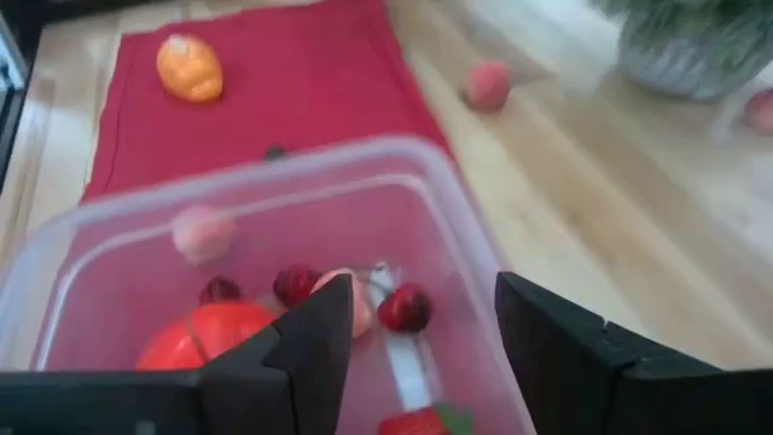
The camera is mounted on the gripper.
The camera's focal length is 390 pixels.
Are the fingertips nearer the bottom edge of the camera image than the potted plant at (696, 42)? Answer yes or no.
Yes.
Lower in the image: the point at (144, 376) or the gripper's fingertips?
The point at (144, 376).
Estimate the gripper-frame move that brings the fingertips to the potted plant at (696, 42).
Right: 17.0 cm, up: 7.2 cm and forward: 15.3 cm.
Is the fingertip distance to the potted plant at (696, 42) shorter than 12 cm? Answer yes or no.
No.
